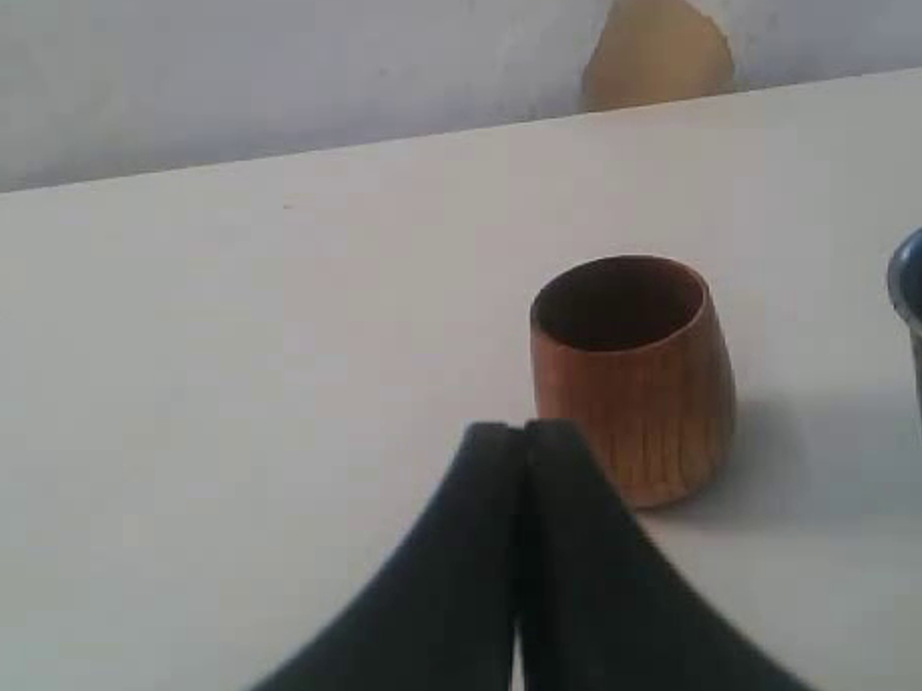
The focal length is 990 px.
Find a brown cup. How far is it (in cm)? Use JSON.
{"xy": [631, 362], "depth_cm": 32.5}
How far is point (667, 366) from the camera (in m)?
0.329
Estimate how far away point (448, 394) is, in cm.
45.4
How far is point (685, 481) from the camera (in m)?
0.349
